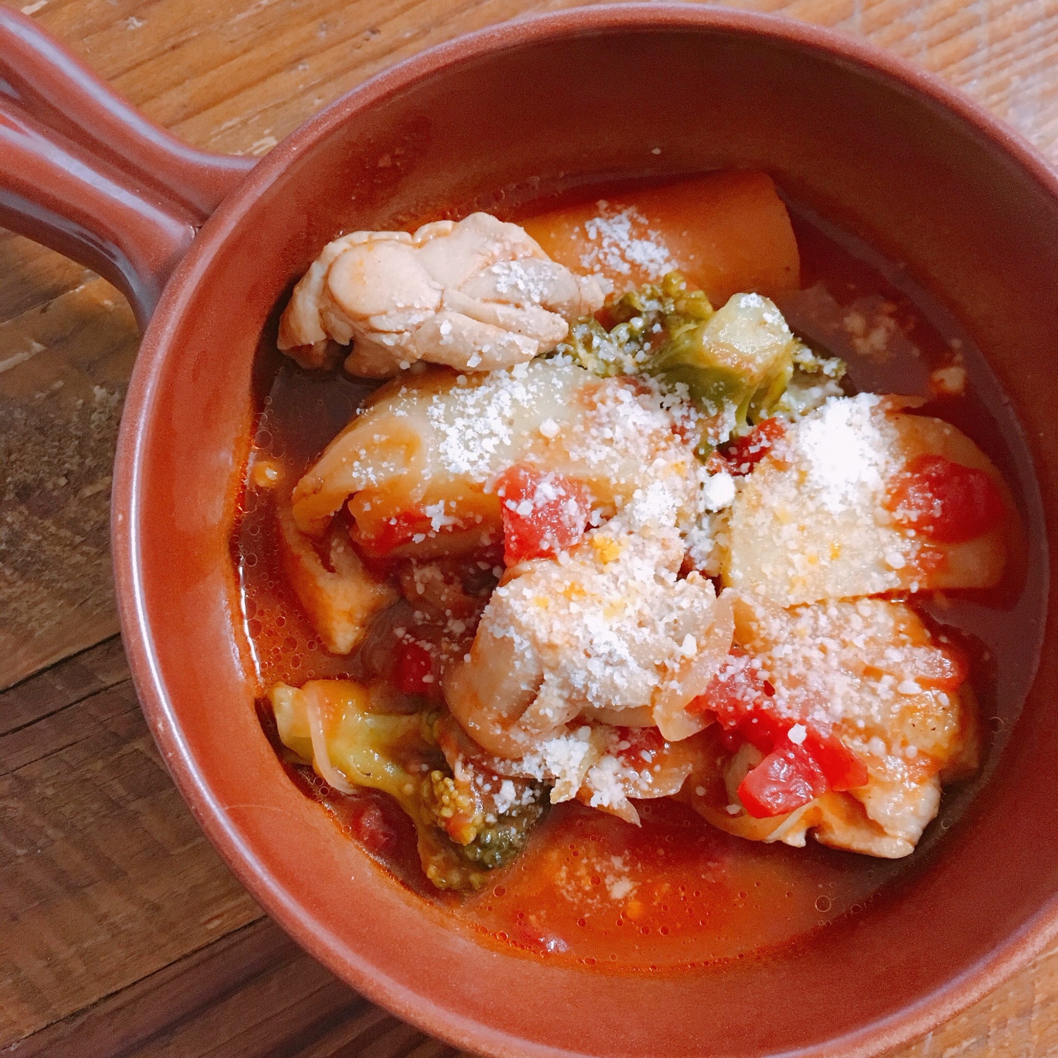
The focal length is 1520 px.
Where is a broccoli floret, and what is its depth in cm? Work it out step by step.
Position in the image: (397, 768)
Edges: (276, 685), (517, 853)
Span in the image = sqrt((517 - 276)^2 + (853 - 685)^2) = 294 px
True span ≈ 4.6 cm
Distance from the camera = focal length * true span / span in the image = 1520 * 4.6 / 294 = 23.8 cm
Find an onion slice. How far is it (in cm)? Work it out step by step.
Position in the image: (695, 677)
Edges: (664, 737), (730, 600)
Span in the image = sqrt((730 - 664)^2 + (737 - 600)^2) = 152 px
True span ≈ 2.3 cm
Distance from the camera = focal length * true span / span in the image = 1520 * 2.3 / 152 = 23.0 cm
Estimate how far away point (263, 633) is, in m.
0.25
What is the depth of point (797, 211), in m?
0.25
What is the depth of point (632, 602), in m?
0.23
